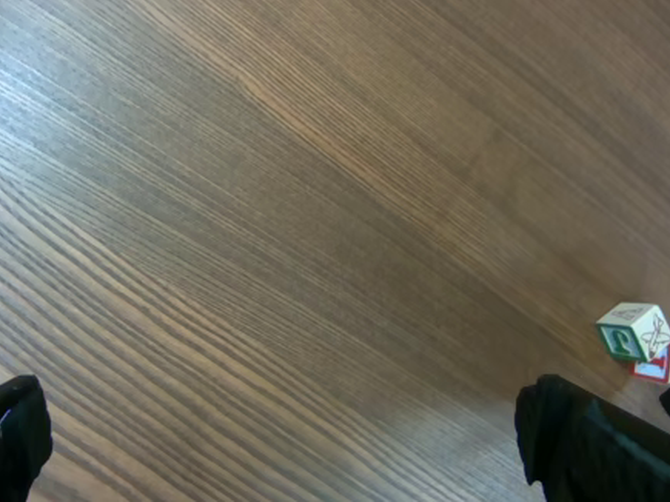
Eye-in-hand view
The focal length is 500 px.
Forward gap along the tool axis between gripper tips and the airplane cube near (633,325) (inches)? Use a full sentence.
In the gripper's forward direction, the gap from the tips to the airplane cube near (633,325) measures 8.2 in.

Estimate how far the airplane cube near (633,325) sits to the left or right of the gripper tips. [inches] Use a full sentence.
Lining my fingers up with the airplane cube near (633,325) takes a sideways move of 9.4 in to the right.

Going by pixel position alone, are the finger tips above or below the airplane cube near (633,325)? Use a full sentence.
In the camera image, the finger tips are below the airplane cube near (633,325).

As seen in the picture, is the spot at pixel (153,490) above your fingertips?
No.

